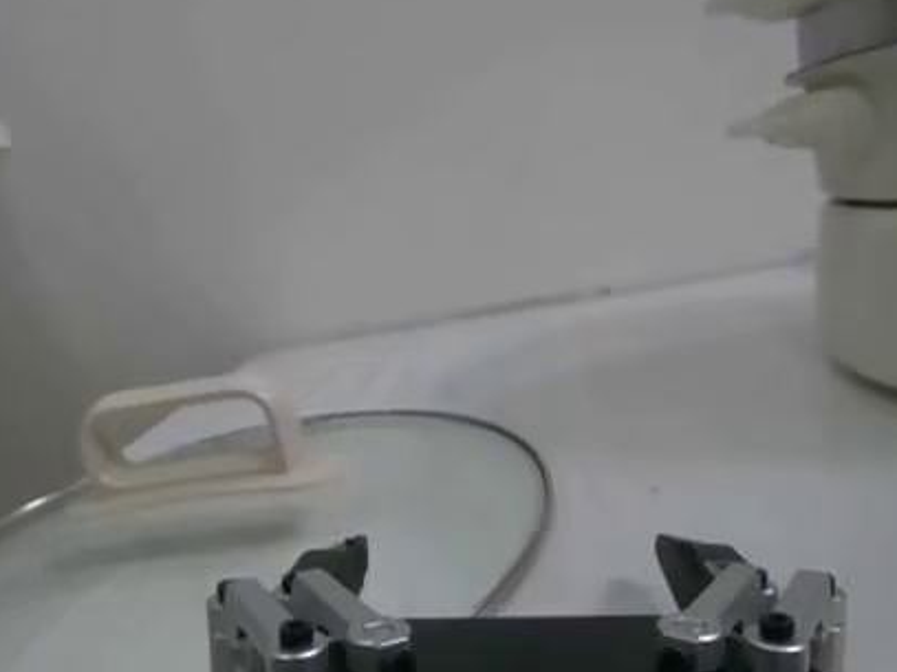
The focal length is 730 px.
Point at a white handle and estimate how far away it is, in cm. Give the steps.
Location: (276, 470)
Edges: (80, 432), (300, 432)
Span in the image = 300 − 80 = 220 px
Physical span ≈ 8.8 cm
Distance from the camera = focal length × physical span / span in the image = 730 × 8.8 / 220 = 29.2 cm
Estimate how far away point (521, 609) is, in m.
0.244
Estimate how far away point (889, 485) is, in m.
0.258
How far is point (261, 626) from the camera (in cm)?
16.4
